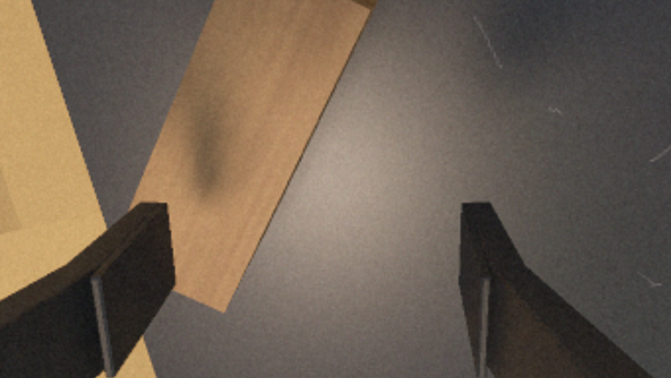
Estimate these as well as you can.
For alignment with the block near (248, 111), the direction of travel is left.
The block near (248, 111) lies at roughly 16 centimeters from the camera.
